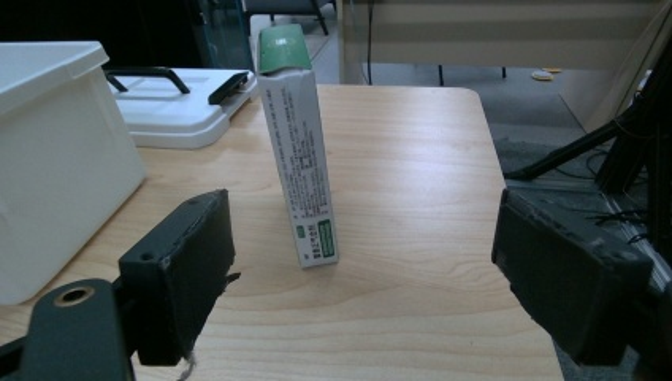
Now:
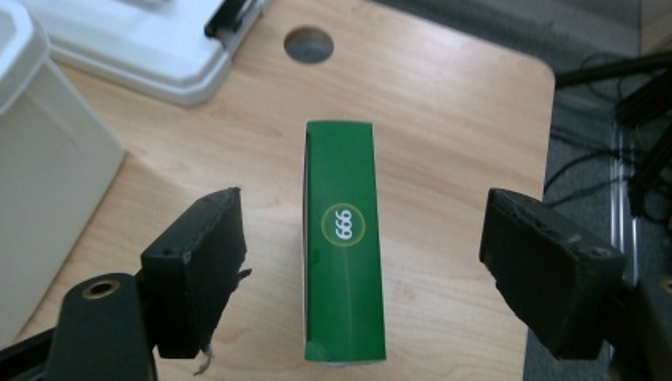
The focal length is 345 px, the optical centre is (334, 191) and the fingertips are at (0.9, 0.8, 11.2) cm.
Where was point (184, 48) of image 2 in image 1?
[193, 111]
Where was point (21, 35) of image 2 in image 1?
[90, 49]
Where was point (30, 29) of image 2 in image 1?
[98, 46]
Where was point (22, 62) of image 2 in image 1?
[87, 61]
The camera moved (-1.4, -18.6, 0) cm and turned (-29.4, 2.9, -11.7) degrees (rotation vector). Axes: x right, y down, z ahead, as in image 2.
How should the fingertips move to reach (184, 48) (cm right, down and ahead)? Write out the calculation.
In image 1: (193, 111)
Lens distortion: small
Without the rotation = (193, 111) rotated by (29.4, -2.9, 11.7) degrees = (166, -176)
Disparity in y = -176 - 48 = -224 px
Pixels from centre = -176 - 191 = -367 px
Depth = (focal length · move down - pixels from centre · move ahead) / disparity = (345 · (-18.6) - (-367) · 0) / (-224) = (-6417 - 0) / (-224) = -6417 / (-224) = 28.6 cm
Right of the camera ≈ -12.6 cm
Down from the camera ≈ -12.0 cm
From the fingertips = (right, down, depth) - fingertips = (-12.6, -12.0, 28.6) - (0.9, 0.8, 11.2) = (-13.5, -12.8, 17.4) cm
Between the fingers? no
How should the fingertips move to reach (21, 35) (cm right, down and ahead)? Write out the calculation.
In image 1: (90, 49)
Lens distortion: small
Without the rotation = (90, 49) rotated by (29.4, -2.9, 11.7) degrees = (-12, -366)
Disparity in y = -366 - 35 = -401 px
Pixels from centre = -366 - 191 = -557 px
Depth = (focal length · move down - pixels from centre · move ahead) / disparity = (345 · (-18.6) - (-557) · 0) / (-401) = (-6417 - 0) / (-401) = -6417 / (-401) = 16.0 cm
Right of the camera = (x - centre x) · depth / focal length = (21 - 334) · 16.0 / 345 = -14.5 cm
Down from the camera = (y - centre y) · depth / focal length = (35 - 191) · 16.0 / 345 = -7.2 cm
From the fingertips = (right, down, depth) - fingertips = (-14.5, -7.2, 16.0) - (0.9, 0.8, 11.2) = (-15.4, -8.0, 4.8) cm
Between the fingers? no
